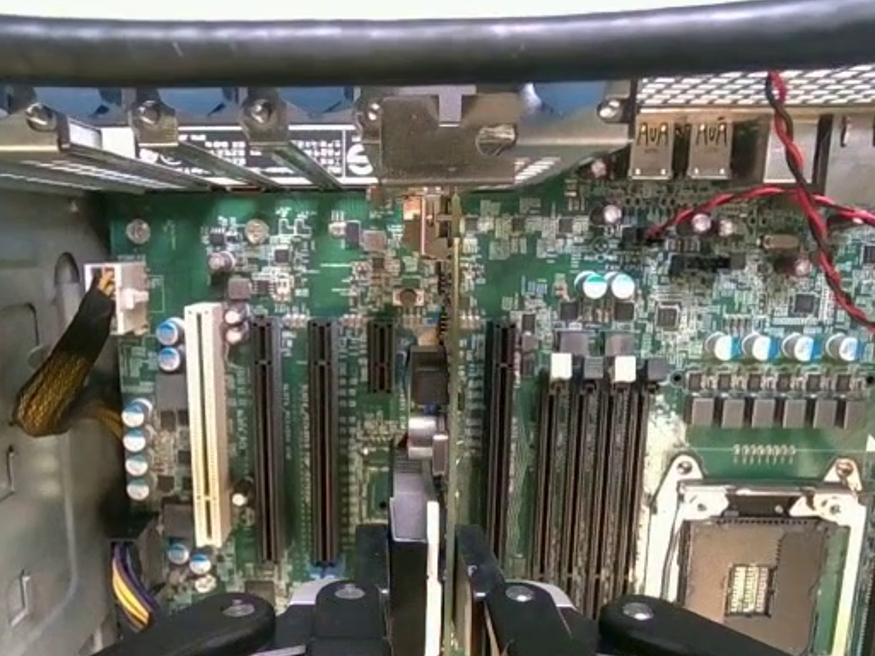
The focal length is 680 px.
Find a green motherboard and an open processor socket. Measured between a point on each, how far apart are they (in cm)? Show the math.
Green motherboard: at (318, 258), depth ≈ 23.3 cm
Open processor socket: at (754, 583), depth ≈ 24.4 cm
Offset across the image ≈ 19.7 cm
Depth offset = 24.4 - 23.3 = 1.1 cm
Straight-line distance = sqrt(offset across the image^2 + depth offset^2) = sqrt(19.7^2 + 1.1^2) = 19.7 cm
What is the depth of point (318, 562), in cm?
24.5
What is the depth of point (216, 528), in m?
0.236
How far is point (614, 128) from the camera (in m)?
0.117
